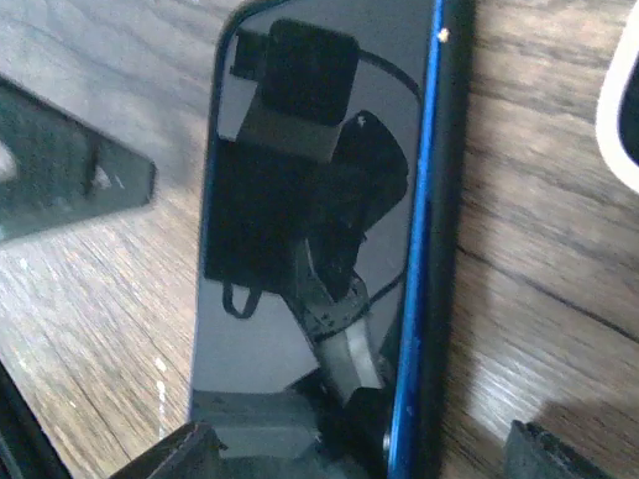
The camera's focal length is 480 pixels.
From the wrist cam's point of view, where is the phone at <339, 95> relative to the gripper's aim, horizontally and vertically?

0.6 cm left, 6.3 cm up.

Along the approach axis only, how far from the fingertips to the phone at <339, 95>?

4.3 cm.

